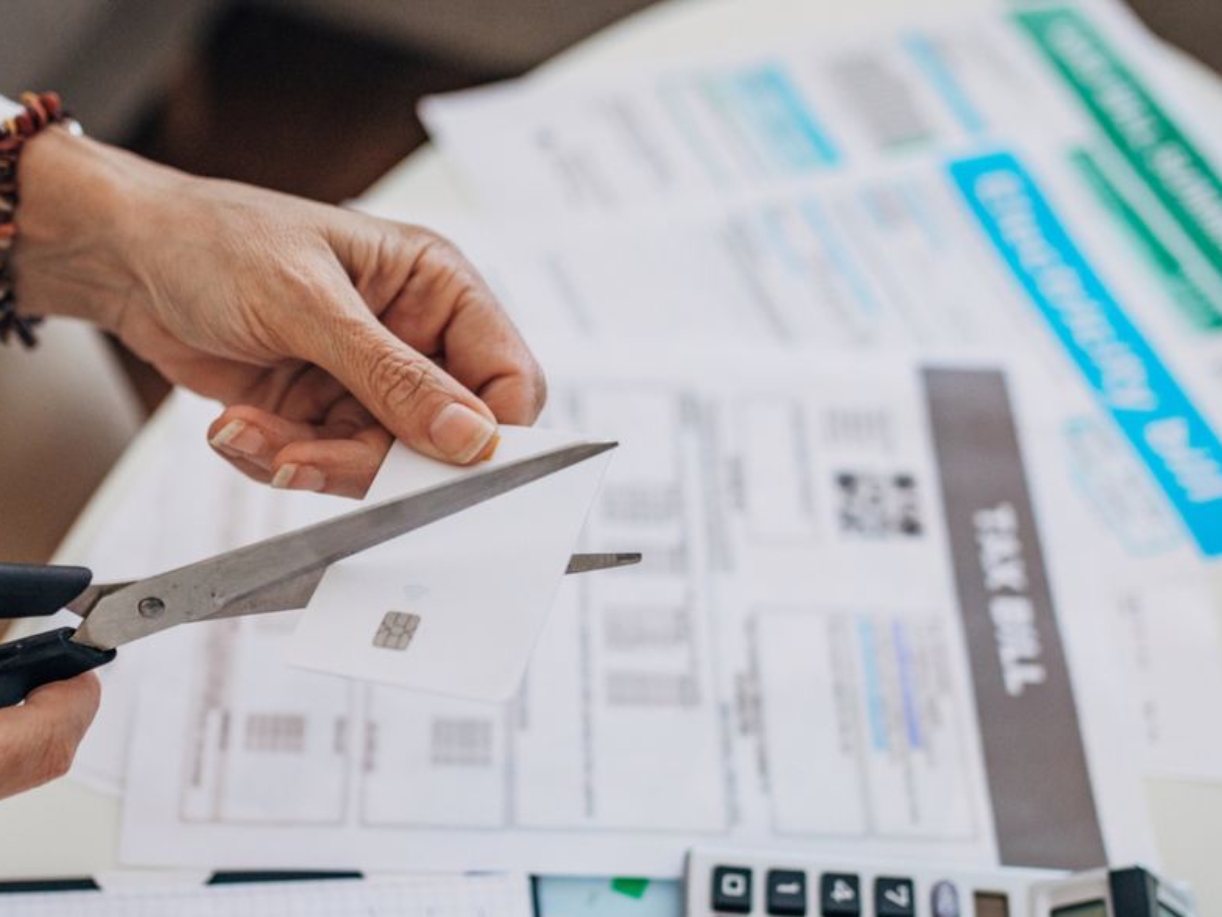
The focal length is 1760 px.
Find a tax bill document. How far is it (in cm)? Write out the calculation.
Pixel: (688, 660)
Endpoints: (89, 739), (1104, 604)
Apparent size = √((1104 - 89)² + (739 - 604)²) = 1024 px
Real size ≈ 26.3 cm
Distance from the camera = focal length · real size / apparent size = 1760 · 26.3 / 1024 = 45.2 cm
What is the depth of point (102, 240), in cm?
45.1
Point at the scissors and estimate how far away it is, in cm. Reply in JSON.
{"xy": [74, 587], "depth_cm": 36.3}
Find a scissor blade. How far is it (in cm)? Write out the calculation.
Pixel: (296, 554)
Endpoints: (74, 638), (613, 442)
Apparent size = √((613 - 74)² + (638 - 442)²) = 574 px
Real size ≈ 12.3 cm
Distance from the camera = focal length · real size / apparent size = 1760 · 12.3 / 574 = 37.7 cm
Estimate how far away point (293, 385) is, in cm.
46.7
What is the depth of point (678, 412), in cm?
50.9
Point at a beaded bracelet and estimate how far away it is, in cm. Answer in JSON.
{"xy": [7, 214], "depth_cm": 45.1}
